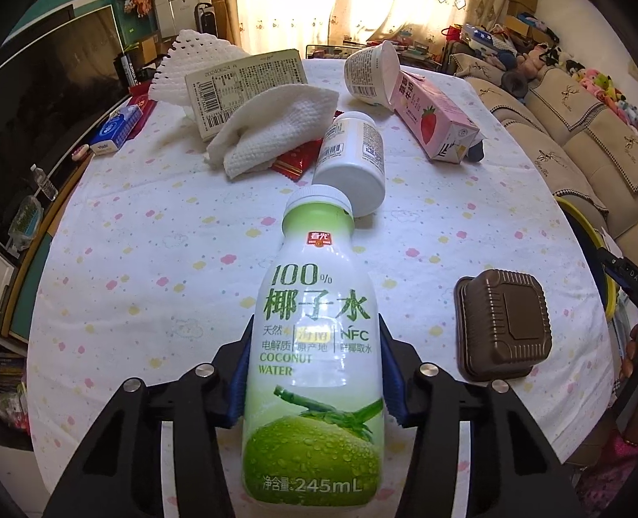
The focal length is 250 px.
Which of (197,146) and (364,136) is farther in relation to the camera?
(197,146)

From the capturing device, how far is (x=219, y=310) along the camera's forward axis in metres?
0.14

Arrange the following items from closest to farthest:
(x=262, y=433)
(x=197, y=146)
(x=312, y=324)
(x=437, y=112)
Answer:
(x=262, y=433), (x=312, y=324), (x=437, y=112), (x=197, y=146)

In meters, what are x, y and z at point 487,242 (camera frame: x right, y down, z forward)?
(0.131, -0.013, 0.165)

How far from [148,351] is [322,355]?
11.3 cm

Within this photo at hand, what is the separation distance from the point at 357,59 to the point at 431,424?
30.7 cm

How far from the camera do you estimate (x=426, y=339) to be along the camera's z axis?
5.10 inches

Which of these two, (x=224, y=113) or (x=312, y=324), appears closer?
(x=312, y=324)

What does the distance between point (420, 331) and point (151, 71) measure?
2.07 metres

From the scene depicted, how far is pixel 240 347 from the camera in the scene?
0.09 metres

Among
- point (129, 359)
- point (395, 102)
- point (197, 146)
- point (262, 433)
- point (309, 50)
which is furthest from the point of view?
point (309, 50)

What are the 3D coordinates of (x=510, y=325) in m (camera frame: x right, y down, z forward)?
(0.104, 0.036, 0.104)

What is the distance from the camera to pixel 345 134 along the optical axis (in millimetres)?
151

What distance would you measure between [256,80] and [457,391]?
266 mm

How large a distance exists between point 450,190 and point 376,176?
97 millimetres

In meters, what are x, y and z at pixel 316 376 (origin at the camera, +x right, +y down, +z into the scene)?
(-0.001, 0.036, 0.072)

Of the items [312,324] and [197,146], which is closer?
[312,324]

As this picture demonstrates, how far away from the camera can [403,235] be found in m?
0.16

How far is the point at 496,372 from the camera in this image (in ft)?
0.34

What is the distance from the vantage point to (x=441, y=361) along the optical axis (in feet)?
0.40

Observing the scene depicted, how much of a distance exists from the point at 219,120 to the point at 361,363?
0.23 meters

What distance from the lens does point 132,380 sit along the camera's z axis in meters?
0.06

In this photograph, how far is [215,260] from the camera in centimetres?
15.0
